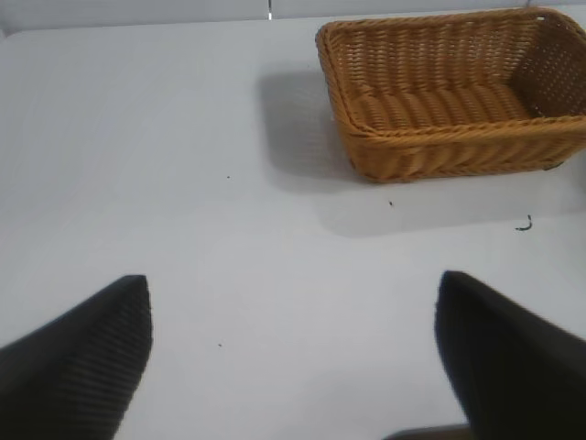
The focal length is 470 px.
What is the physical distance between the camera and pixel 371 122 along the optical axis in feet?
1.549

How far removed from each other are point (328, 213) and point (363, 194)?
0.039 m

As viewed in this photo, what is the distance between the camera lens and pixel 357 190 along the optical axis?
0.432 m

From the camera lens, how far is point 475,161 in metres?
0.418

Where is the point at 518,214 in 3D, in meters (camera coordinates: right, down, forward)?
(0.195, 0.006, 0.423)

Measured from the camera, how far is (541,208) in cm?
42.9

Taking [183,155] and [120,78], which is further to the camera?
[120,78]

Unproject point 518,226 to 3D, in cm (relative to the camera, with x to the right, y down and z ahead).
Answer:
(19.2, 1.7, 41.5)

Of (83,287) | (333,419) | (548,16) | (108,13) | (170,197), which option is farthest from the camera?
(108,13)

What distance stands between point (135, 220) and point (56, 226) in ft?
0.209

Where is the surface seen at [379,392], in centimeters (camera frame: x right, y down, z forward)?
(5.5, 12.7, 32.6)

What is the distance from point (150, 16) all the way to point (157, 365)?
0.443 metres

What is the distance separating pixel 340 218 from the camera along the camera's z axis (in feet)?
1.352

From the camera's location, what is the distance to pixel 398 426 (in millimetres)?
314

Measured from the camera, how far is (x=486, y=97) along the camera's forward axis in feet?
1.660

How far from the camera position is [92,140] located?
461 millimetres

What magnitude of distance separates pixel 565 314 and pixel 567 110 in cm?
20.3

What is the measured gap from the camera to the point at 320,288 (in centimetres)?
37.1

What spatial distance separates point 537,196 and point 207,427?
0.342 meters

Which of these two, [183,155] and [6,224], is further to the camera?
[183,155]

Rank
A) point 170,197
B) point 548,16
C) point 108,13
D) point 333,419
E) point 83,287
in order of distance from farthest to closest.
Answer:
point 108,13
point 548,16
point 170,197
point 83,287
point 333,419

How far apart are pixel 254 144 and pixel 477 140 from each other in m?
0.208
